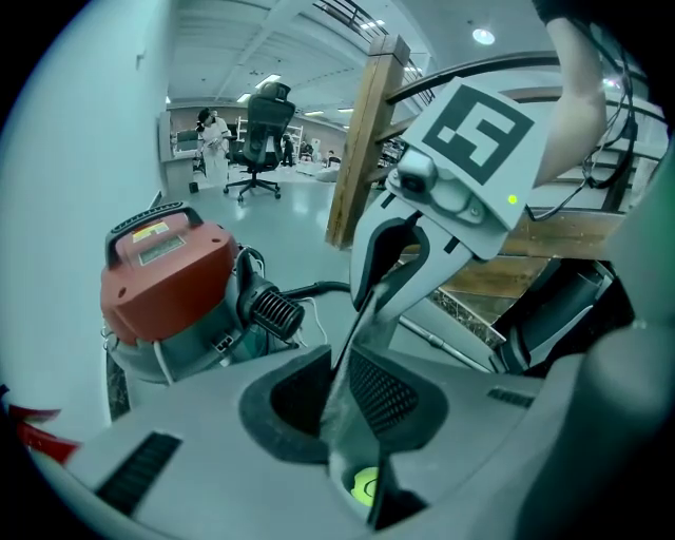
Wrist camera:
From the viewpoint of this photo, the spot at 446,189 is 8.9 cm away.
The Euclidean distance from the spot at 446,189 to the spot at 253,179 measures 200.3 cm.
The distance separating the spot at 305,227 and the spot at 262,313 is roughly 112.1 cm.
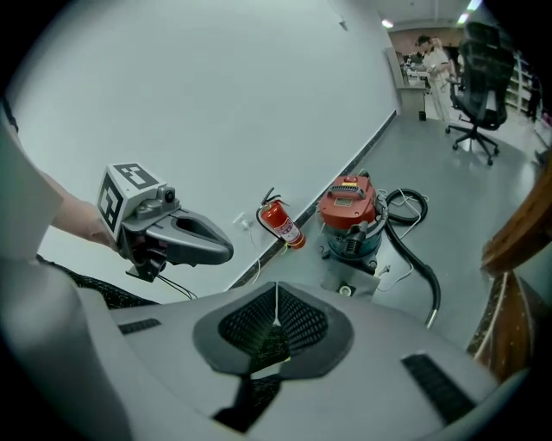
From the viewpoint of this photo, the spot at 312,214 is 102.5 cm away.
The Euclidean distance from the spot at 312,214 to the spot at 228,278 measures 82.7 cm.
The distance separating the spot at 257,99 and the spot at 259,250 is roughly 91.6 cm.
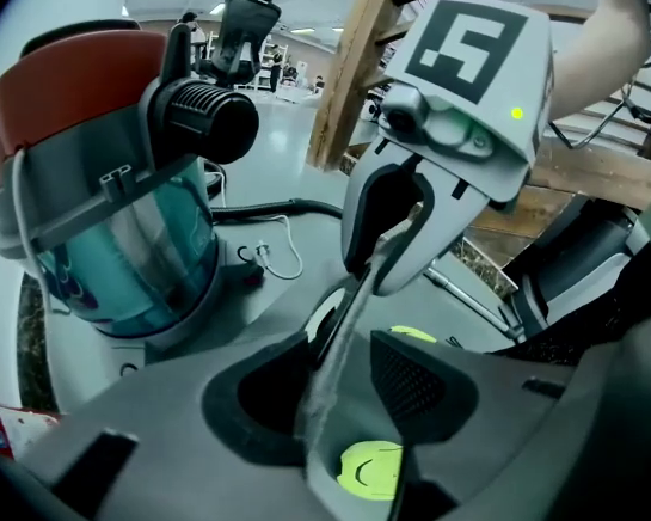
From the viewpoint of this photo, the spot at 308,155 is 89.4 cm away.
The Euclidean distance from the spot at 308,155 to the spot at 323,237 measures 59.5 cm.
The distance separating the spot at 323,183 and the spot at 250,188 is roughly 33.8 cm.
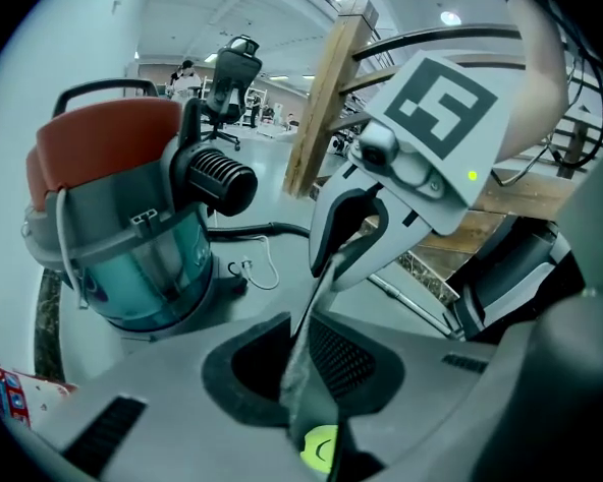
From the viewpoint of this photo, the spot at 334,102 is 62.4 cm away.
The Euclidean distance from the spot at 334,102 to the spot at 272,255 measures 82.5 cm.
The distance separating the spot at 306,279 and the spot at 270,148 is roughly 205.8 cm.
